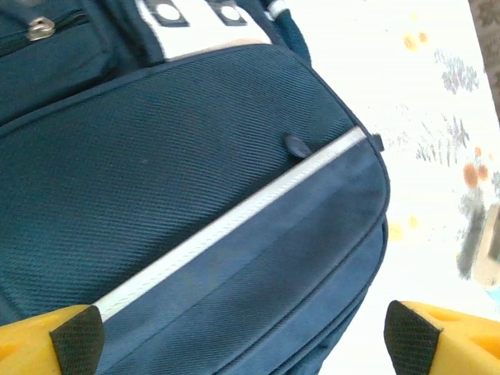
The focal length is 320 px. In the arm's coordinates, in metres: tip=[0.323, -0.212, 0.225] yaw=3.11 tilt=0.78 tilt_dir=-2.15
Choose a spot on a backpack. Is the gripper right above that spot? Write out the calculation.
Backpack: pixel (172, 177)
Where the gripper would land: (175, 296)
Error right in the image ≈ 0.000 m
Error up in the image ≈ 0.061 m
Image right, in the arm's axes = (cos(yaw), sin(yaw)) = (cos(3.11), sin(3.11)) = (-1.000, 0.032)
Image up, in the arm's axes = (-sin(yaw), cos(yaw)) = (-0.032, -1.000)
Move = error right × image right + error up × image up = 0.000 × (-1.000, 0.032) + 0.061 × (-0.032, -1.000) = (-0.002, -0.061) m
Goal = tip + move = (0.323, -0.212) + (-0.002, -0.061) = (0.321, -0.273) m
Length of the move = √((-0.002)² + (-0.061)²) = 0.061 m
Lined up (within 0.02 m)? 0.061 ≥ 0.02, so no
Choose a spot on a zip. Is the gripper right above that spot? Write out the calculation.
Zip: pixel (41, 28)
Where the gripper would land: (175, 296)
Error right in the image ≈ -0.073 m
Error up in the image ≈ 0.152 m
Image right, in the arm's axes = (cos(yaw), sin(yaw)) = (cos(3.11), sin(3.11)) = (-1.000, 0.032)
Image up, in the arm's axes = (-sin(yaw), cos(yaw)) = (-0.032, -1.000)
Move = error right × image right + error up × image up = -0.073 × (-1.000, 0.032) + 0.152 × (-0.032, -1.000) = (0.068, -0.154) m
Goal = tip + move = (0.323, -0.212) + (0.068, -0.154) = (0.391, -0.366) m
Length of the move = √(0.068² + (-0.154)²) = 0.168 m
Lined up (within 0.02 m)? 0.168 ≥ 0.02, so no
